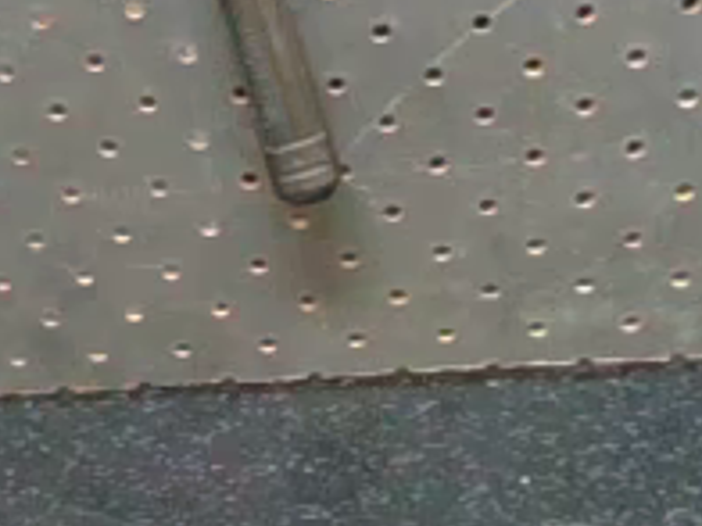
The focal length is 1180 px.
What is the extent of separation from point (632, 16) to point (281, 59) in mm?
89

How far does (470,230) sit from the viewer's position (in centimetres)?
33.7

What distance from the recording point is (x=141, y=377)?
0.36m

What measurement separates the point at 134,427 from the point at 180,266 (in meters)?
0.05

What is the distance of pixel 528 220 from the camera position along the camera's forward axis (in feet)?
1.10

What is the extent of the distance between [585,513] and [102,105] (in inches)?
6.54

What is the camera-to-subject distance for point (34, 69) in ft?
1.03

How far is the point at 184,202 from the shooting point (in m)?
0.33

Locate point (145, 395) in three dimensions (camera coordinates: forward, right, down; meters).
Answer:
(0.358, -0.064, 0.041)

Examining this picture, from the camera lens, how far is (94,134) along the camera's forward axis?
0.32 m

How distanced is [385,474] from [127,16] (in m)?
0.14

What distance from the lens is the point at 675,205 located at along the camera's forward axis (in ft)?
1.10

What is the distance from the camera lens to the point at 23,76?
316 mm

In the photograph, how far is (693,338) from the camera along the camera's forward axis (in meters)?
0.35

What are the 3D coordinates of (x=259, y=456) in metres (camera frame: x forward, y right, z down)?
(0.332, -0.027, 0.055)

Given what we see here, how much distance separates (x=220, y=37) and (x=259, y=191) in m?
0.04

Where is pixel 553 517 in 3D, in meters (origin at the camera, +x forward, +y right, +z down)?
(0.309, 0.049, 0.064)

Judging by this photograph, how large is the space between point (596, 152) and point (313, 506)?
0.12m
